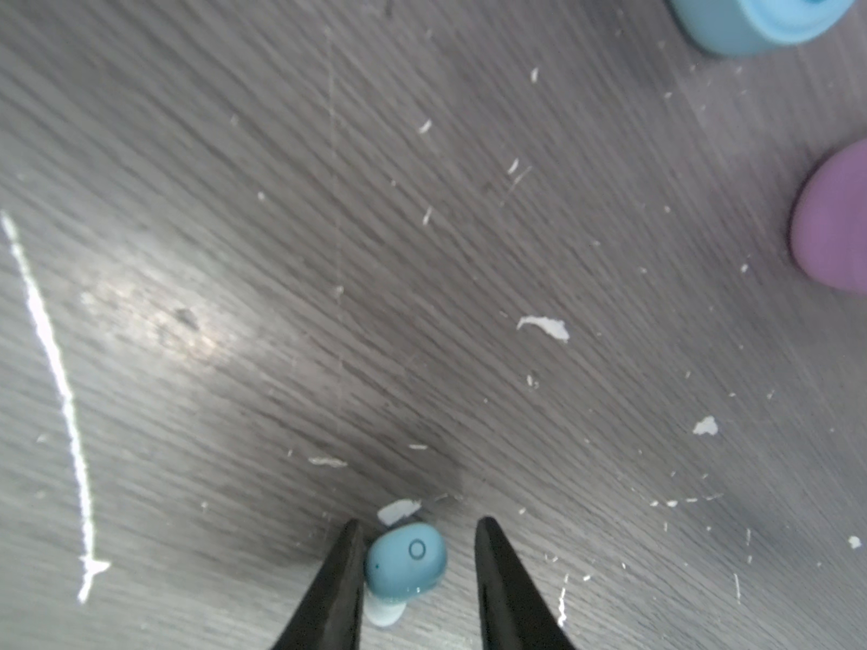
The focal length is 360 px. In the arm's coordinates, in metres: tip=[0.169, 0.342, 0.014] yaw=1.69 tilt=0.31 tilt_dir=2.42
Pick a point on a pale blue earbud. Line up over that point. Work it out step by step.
Pale blue earbud: pixel (408, 551)
Where the gripper would land: (429, 535)
Gap right in the picture: about -0.006 m
Gap up in the picture: about 0.001 m
Picture right, in the arm's axes = (cos(yaw), sin(yaw)) = (cos(1.69), sin(1.69)) = (-0.119, 0.993)
Picture up, in the arm's axes = (-sin(yaw), cos(yaw)) = (-0.993, -0.119)
Move = gap right * picture right + gap up * picture up = -0.006 * (-0.119, 0.993) + 0.001 * (-0.993, -0.119) = (0.000, -0.006) m
New position = tip + move = (0.169, 0.342) + (0.000, -0.006) = (0.169, 0.336) m
Length of the move = sqrt(0.000^2 + (-0.006)^2) = 0.006 m
Lined up before the move (within 0.02 m)? 0.006 < 0.02, so yes
